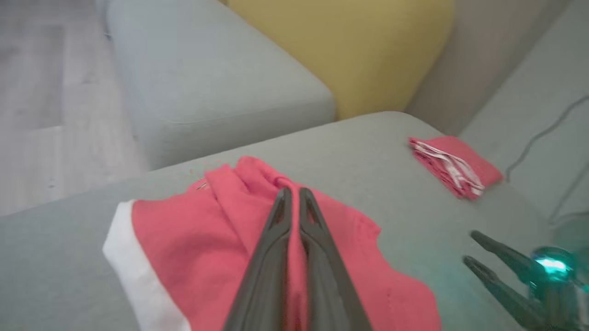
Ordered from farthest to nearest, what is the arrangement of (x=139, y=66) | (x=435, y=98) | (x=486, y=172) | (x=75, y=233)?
(x=435, y=98) → (x=139, y=66) → (x=486, y=172) → (x=75, y=233)

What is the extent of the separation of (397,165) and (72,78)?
158.1 cm

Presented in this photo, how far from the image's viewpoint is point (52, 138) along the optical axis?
2.712 ft

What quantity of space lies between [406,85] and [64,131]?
1300 millimetres

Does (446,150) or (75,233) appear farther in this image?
(446,150)

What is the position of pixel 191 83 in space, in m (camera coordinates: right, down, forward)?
(-0.274, -0.244, 0.592)

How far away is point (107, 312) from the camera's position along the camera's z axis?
8.62 inches

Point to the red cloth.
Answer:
(193, 238)

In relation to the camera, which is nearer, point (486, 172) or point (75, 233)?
point (75, 233)

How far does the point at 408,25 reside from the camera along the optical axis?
590 mm

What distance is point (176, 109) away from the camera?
529 mm

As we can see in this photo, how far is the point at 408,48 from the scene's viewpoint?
2.049 feet

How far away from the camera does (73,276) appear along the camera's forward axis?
23.4 centimetres

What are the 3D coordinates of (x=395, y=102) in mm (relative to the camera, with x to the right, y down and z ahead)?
(349, -254, 772)

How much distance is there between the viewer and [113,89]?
3.620ft

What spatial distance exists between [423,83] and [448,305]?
32.85 inches

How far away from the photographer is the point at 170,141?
0.519 metres

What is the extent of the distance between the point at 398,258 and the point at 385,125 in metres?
0.396
